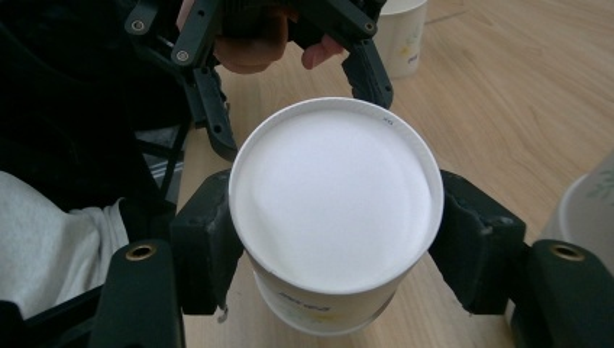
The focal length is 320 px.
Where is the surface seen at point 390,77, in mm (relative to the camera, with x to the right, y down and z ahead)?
(96, -111, 361)

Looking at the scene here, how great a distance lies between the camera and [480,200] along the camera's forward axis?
7.9 centimetres

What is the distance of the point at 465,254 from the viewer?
0.076 m

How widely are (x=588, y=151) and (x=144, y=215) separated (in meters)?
0.433

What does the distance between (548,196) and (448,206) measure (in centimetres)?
20.3

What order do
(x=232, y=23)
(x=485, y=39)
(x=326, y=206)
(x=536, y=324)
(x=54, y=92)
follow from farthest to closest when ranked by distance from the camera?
(x=485, y=39) > (x=54, y=92) > (x=232, y=23) > (x=326, y=206) > (x=536, y=324)

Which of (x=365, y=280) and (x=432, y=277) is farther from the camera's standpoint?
(x=432, y=277)

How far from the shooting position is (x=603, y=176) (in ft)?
0.348

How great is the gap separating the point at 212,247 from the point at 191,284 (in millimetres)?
10

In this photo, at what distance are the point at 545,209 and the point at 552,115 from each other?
104 millimetres

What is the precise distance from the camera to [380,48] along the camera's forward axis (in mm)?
335

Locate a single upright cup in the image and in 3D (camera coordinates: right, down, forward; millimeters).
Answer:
(401,29), at (95, -143, 312)

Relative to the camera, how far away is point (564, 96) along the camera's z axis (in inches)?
11.28

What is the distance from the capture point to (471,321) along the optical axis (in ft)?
0.624

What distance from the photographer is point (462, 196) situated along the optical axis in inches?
3.21

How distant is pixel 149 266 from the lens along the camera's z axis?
2.53 inches

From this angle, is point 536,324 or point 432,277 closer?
point 536,324

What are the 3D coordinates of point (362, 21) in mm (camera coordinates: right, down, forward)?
(30, -80, 165)
